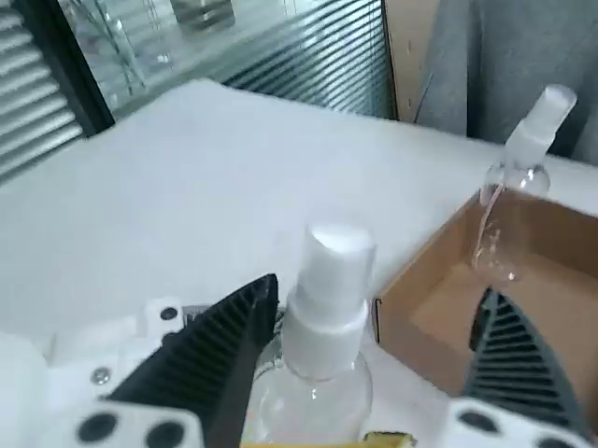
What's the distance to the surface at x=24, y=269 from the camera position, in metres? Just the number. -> 0.437
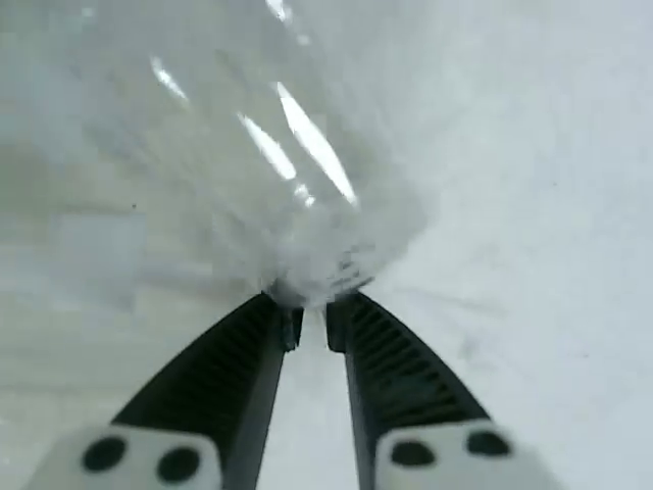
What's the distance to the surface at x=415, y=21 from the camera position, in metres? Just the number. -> 0.104
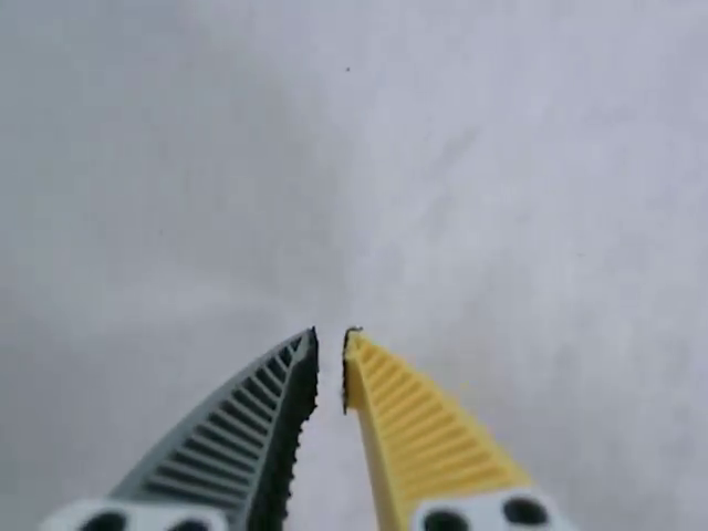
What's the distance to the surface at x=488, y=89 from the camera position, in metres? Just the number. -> 0.139
